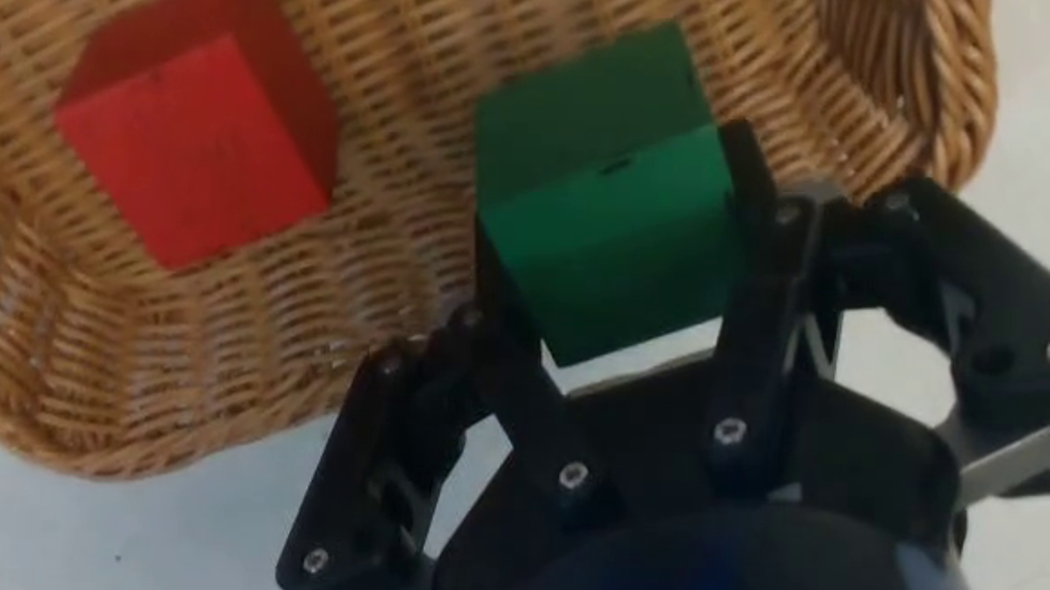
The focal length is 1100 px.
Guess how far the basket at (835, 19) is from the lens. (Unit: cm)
The camera is 30.1 centimetres from the basket at (835, 19).
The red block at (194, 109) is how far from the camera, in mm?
Depth: 259 millimetres.
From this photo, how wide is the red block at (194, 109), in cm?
roughly 6.4 centimetres
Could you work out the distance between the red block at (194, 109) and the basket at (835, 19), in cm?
17.2 centimetres
